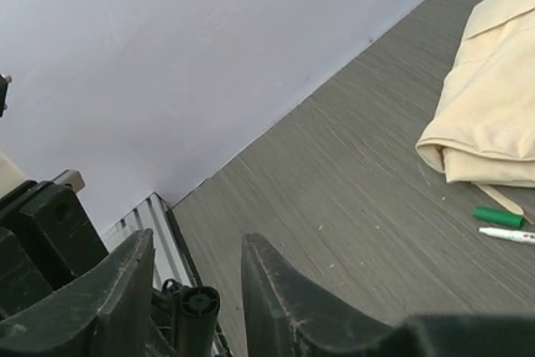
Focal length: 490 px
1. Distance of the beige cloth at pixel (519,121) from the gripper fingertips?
Straight-line range from the fingertips to the beige cloth at pixel (519,121): 17.0 inches.
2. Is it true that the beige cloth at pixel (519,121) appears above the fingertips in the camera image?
Yes.
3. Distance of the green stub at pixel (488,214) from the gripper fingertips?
Straight-line range from the fingertips to the green stub at pixel (488,214): 16.2 inches.
